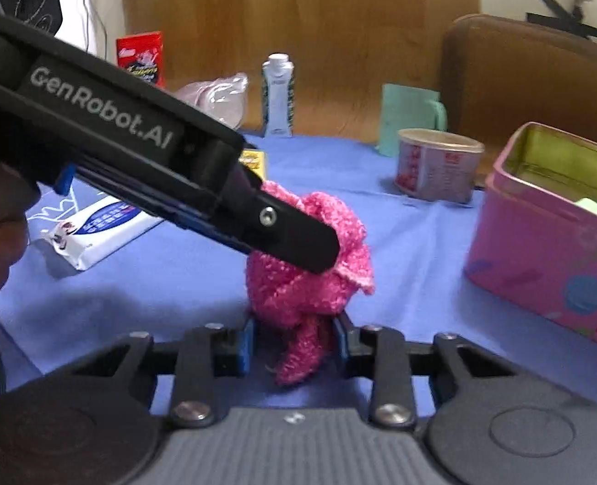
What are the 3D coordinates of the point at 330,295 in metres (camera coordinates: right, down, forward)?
(0.011, 0.018, 0.115)

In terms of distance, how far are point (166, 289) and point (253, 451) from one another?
14.9 centimetres

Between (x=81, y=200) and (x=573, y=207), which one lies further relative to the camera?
(x=81, y=200)

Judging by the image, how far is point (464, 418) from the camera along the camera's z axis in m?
0.05

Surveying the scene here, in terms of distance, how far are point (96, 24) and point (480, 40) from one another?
2.888ft

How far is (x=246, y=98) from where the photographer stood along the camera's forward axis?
53.0 cm

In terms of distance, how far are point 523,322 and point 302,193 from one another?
0.660 ft

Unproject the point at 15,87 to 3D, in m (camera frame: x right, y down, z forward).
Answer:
(-0.059, -0.032, 0.047)

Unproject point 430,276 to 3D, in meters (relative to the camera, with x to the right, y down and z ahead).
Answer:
(0.078, 0.020, 0.191)

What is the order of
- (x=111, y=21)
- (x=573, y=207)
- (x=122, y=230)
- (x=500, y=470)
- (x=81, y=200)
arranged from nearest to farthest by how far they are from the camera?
(x=500, y=470), (x=573, y=207), (x=122, y=230), (x=81, y=200), (x=111, y=21)

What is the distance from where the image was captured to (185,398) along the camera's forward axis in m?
0.06

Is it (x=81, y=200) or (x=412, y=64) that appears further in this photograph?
(x=412, y=64)

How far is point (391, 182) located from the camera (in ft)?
1.07

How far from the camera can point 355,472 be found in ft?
0.15

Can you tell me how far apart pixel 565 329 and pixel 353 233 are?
14.6cm

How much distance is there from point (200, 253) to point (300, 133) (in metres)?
0.42

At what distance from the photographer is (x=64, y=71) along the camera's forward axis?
0.164 ft

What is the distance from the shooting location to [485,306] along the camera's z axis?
0.17 metres

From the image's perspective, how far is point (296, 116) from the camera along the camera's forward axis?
576mm

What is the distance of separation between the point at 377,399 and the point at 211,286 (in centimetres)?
14.1

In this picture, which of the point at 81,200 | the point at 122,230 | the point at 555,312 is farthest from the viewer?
the point at 81,200

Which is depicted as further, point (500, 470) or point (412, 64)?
point (412, 64)

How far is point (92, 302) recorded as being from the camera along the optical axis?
6.63 inches
